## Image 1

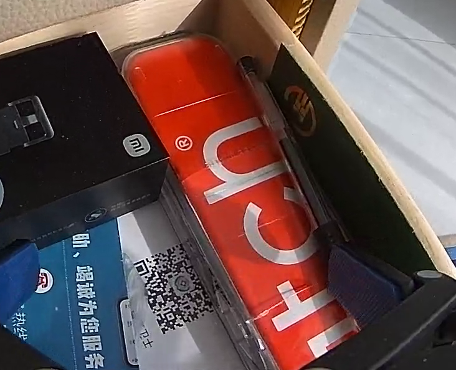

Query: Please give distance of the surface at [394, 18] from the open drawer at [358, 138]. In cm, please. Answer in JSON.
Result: {"answer_cm": 74.3}
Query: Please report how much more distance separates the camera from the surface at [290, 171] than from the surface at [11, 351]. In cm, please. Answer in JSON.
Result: {"answer_cm": 11.5}
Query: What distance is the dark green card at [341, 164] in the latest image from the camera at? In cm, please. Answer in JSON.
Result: {"answer_cm": 17.1}
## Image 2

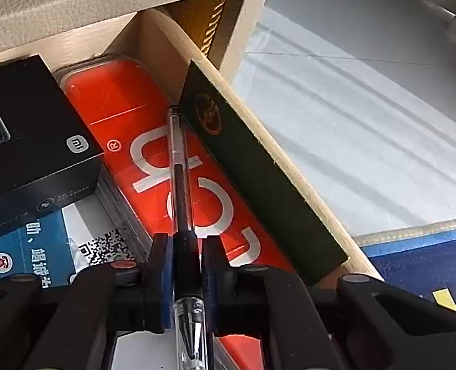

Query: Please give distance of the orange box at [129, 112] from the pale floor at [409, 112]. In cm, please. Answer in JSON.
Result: {"answer_cm": 76.4}
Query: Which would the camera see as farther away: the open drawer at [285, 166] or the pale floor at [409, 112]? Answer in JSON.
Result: {"answer": "pale floor"}
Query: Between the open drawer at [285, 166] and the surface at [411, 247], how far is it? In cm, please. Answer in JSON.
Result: {"answer_cm": 56.1}
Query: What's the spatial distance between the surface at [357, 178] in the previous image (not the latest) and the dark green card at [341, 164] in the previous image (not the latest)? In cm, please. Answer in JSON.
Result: {"answer_cm": 0.9}
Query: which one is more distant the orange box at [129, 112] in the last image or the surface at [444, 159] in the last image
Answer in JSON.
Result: {"answer": "surface at [444, 159] in the last image"}
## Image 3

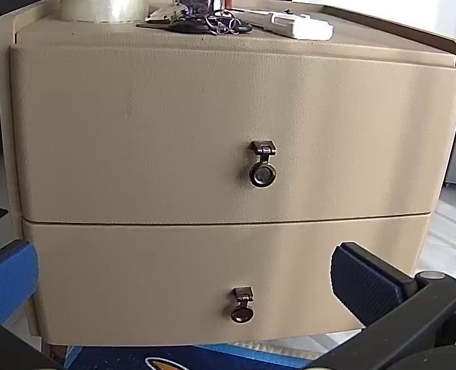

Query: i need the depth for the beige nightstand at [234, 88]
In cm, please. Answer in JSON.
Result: {"answer_cm": 36.5}
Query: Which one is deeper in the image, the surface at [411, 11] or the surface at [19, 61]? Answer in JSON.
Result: {"answer": "surface at [411, 11]"}
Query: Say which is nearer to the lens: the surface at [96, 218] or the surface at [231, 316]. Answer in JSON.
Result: {"answer": "surface at [96, 218]"}
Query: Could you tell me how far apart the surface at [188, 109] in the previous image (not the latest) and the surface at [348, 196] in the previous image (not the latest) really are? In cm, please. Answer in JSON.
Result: {"answer_cm": 52.9}
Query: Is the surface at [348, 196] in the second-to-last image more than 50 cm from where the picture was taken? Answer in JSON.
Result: {"answer": true}
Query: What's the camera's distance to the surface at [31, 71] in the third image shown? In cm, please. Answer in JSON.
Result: {"answer_cm": 33.0}
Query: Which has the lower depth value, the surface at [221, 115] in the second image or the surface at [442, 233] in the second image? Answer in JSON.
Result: {"answer": "surface at [221, 115] in the second image"}
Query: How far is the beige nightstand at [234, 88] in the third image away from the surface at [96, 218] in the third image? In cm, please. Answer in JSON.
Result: {"answer_cm": 16.2}
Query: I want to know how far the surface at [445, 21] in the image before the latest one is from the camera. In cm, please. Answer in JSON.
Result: {"answer_cm": 112.5}
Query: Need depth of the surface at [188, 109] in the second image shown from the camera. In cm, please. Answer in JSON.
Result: {"answer_cm": 23.6}
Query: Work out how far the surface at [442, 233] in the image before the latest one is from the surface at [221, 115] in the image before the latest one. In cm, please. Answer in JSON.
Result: {"answer_cm": 63.3}
